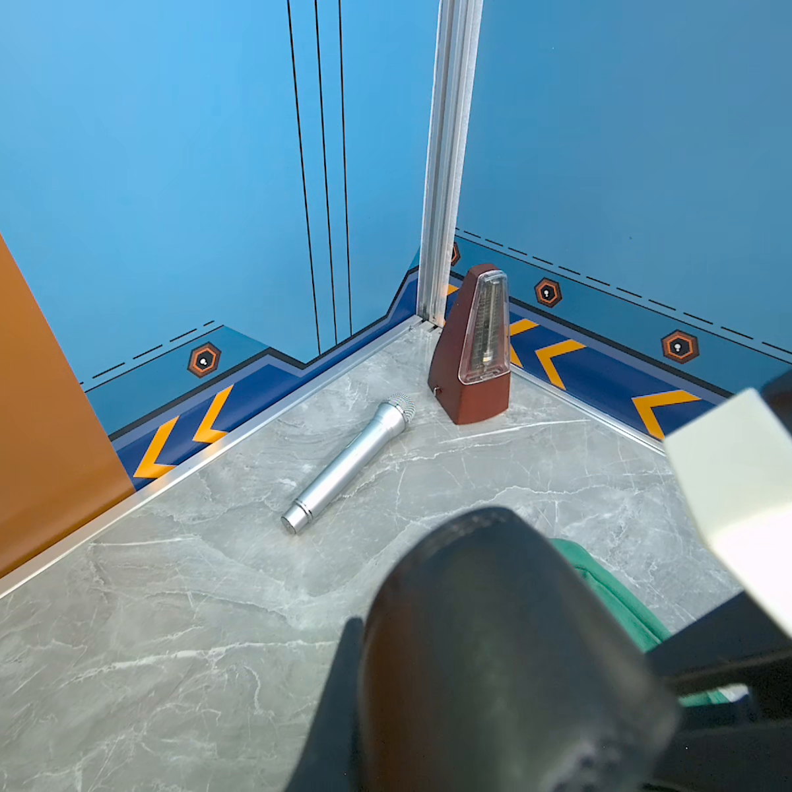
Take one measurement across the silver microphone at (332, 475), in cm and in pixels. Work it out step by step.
True size: about 23.2 cm
Endpoints: (285, 523), (410, 398)
Size in the image = sqrt((410 - 285)^2 + (523 - 398)^2) = 177 px
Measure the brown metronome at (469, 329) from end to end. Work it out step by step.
True size: about 20.5 cm
Endpoints: (469, 270), (469, 423)
Size in the image = 423 - 270 = 153 px
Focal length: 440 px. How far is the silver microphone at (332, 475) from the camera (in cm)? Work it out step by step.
Depth = focal length * true size / size in the image = 440 * 23.2 / 177 = 57.7 cm
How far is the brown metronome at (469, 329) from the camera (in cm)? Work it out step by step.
Depth = focal length * true size / size in the image = 440 * 20.5 / 153 = 59.0 cm
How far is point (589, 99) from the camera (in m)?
0.56
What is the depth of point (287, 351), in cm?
68.1
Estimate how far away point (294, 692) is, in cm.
40.7
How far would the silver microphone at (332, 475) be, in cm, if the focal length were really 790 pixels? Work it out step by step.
Depth = focal length * true size / size in the image = 790 * 23.2 / 177 = 103.5 cm
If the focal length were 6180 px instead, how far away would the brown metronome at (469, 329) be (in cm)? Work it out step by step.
Depth = focal length * true size / size in the image = 6180 * 20.5 / 153 = 828.0 cm
